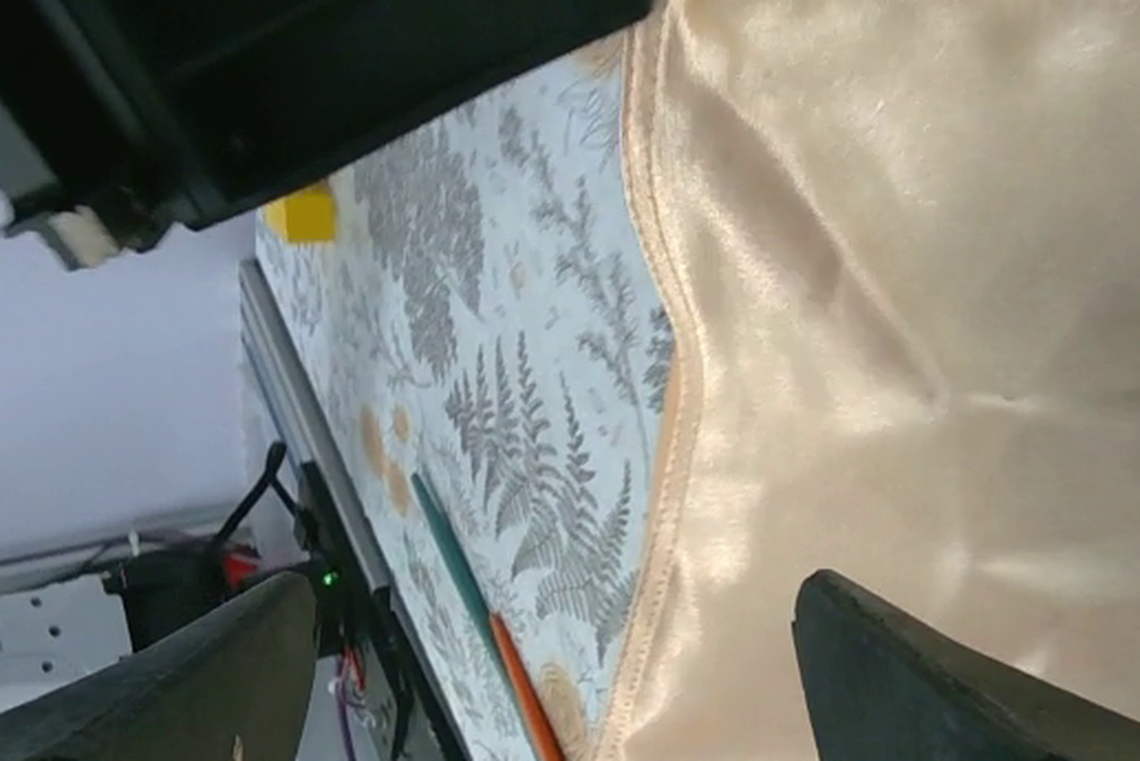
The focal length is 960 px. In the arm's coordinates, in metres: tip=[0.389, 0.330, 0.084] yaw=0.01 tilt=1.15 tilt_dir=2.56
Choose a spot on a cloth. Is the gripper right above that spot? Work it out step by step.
Cloth: at (1061, 181)
Going straight down, the gripper lands at: (909, 499)
Offset right in the image ~ 0.023 m
Offset up in the image ~ 0.060 m
Image right, in the arm's axes = (cos(yaw), sin(yaw)) = (cos(0.01), sin(0.01)) = (1.000, 0.010)
Image up, in the arm's axes = (-sin(yaw), cos(yaw)) = (-0.010, 1.000)
Move = offset right * image right + offset up * image up = 0.023 * (1.000, 0.010) + 0.060 * (-0.010, 1.000) = (0.022, 0.060) m
New position = tip + move = (0.389, 0.330) + (0.022, 0.060) = (0.411, 0.390) m
Distance to move = sqrt(0.022**2 + 0.060**2) = 0.064 m
Lined up (within 0.02 m)? 0.064 >= 0.02, so no
